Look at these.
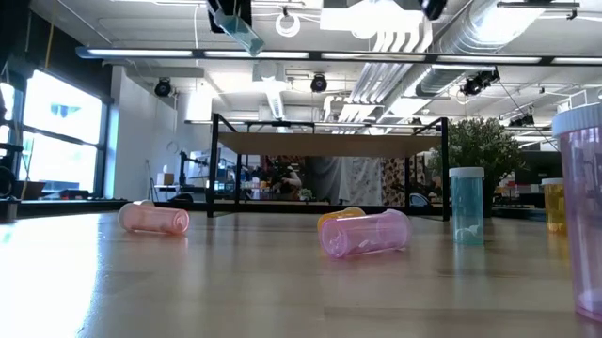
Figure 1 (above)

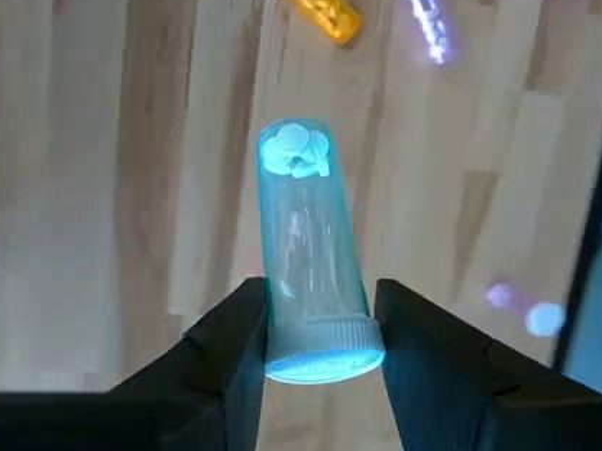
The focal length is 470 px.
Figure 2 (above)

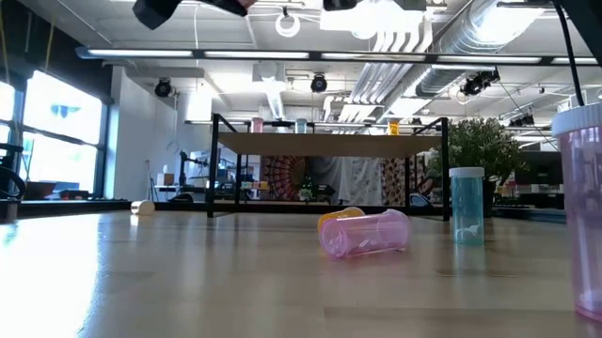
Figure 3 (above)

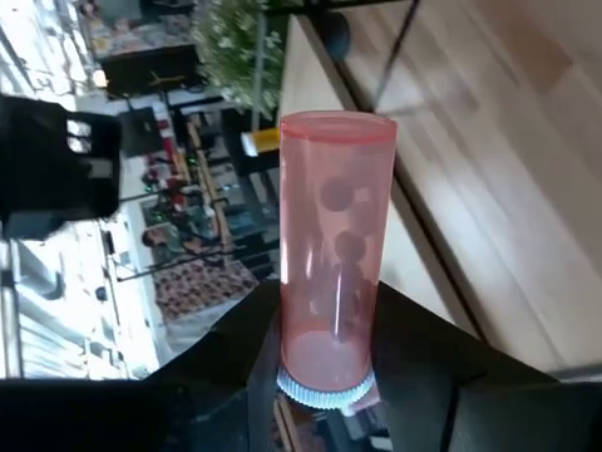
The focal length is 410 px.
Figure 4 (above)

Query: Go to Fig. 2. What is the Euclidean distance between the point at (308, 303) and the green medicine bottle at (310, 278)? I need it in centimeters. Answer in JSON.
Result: {"result_cm": 0.6}
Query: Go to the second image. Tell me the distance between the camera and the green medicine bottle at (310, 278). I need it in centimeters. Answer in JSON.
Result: {"result_cm": 10.0}
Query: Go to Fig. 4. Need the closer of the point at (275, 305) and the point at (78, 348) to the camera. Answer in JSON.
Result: {"result": "point at (275, 305)"}
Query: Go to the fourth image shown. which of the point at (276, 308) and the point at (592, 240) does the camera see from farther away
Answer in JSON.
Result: {"result": "point at (592, 240)"}
